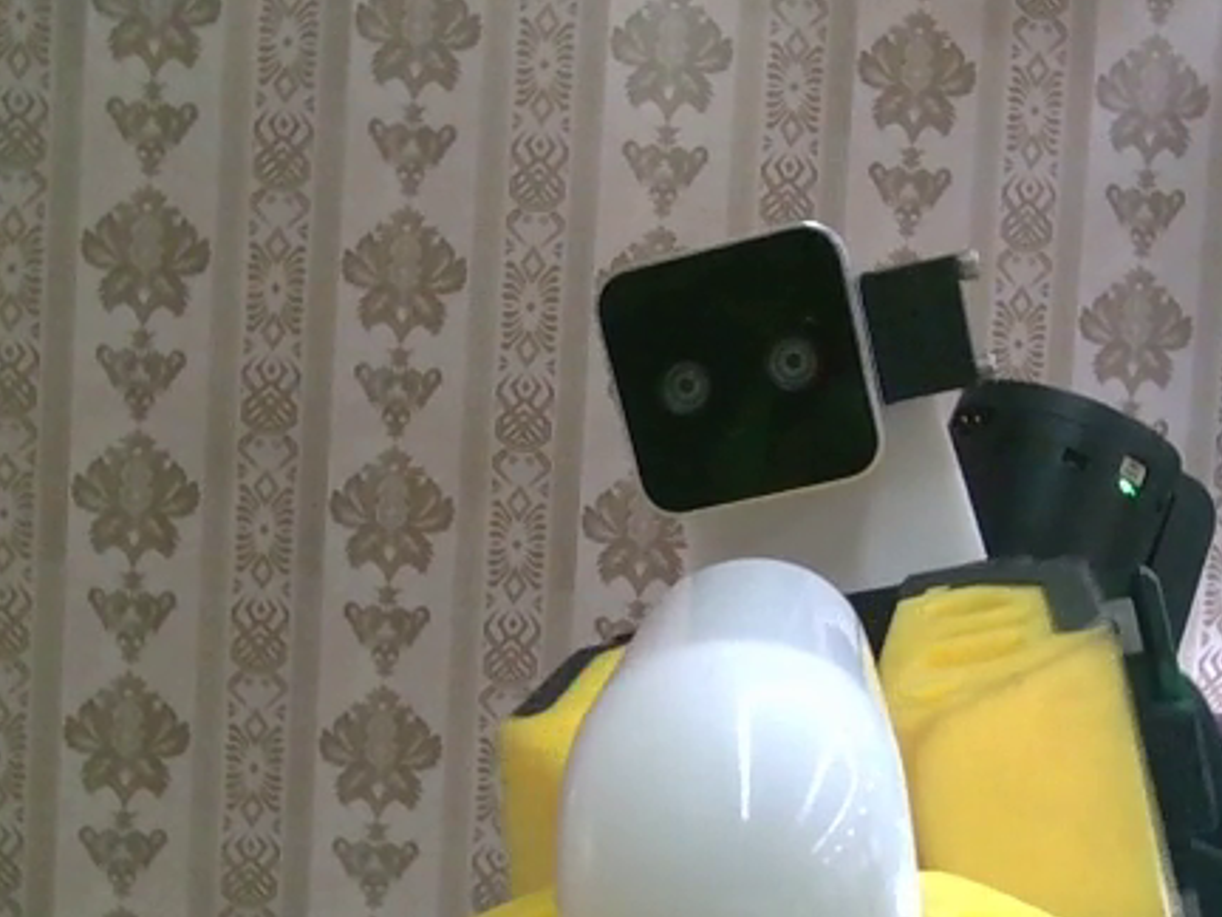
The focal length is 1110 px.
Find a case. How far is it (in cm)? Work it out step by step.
Position in the image: (739, 844)
Endpoints: (558, 892), (917, 883)
Apparent size = √((917 - 558)² + (892 - 883)²) = 359 px
True size ≈ 2.0 cm
Depth = focal length × true size / apparent size = 1110 × 2.0 / 359 = 6.2 cm
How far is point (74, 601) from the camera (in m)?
0.610
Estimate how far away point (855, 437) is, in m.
0.181
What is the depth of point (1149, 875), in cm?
11.1
